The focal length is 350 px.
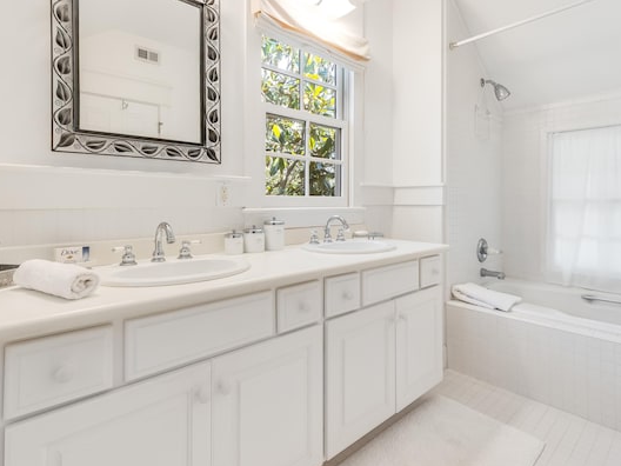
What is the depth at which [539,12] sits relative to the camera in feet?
7.29

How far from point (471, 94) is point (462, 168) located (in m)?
0.55

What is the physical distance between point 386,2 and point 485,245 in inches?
74.7

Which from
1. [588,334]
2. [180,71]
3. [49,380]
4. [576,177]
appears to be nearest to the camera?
[49,380]

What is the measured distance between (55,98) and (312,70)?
1.34 metres

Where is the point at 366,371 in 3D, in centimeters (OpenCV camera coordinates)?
(23, 56, 145)

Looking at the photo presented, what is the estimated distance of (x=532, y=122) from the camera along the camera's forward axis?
2.86m

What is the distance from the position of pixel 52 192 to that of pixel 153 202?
12.7 inches

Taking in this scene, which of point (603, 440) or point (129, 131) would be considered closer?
point (129, 131)

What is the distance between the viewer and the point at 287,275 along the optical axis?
1112mm

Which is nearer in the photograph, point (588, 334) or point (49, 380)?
point (49, 380)

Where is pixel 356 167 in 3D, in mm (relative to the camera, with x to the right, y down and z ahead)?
(292, -412, 2234)

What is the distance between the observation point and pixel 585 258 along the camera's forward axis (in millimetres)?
2612

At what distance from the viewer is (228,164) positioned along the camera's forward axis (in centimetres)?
165

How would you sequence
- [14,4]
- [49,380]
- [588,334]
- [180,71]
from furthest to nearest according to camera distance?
[588,334]
[180,71]
[14,4]
[49,380]

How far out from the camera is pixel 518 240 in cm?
298

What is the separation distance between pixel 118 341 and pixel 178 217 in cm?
74

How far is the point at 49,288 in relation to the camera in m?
0.82

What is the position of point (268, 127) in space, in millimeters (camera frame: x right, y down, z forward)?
(-221, -556, 1868)

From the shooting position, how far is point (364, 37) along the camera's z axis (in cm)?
225

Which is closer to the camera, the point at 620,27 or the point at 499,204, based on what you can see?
the point at 620,27

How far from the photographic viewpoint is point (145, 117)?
1377 millimetres

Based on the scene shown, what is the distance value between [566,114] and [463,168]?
3.18 ft
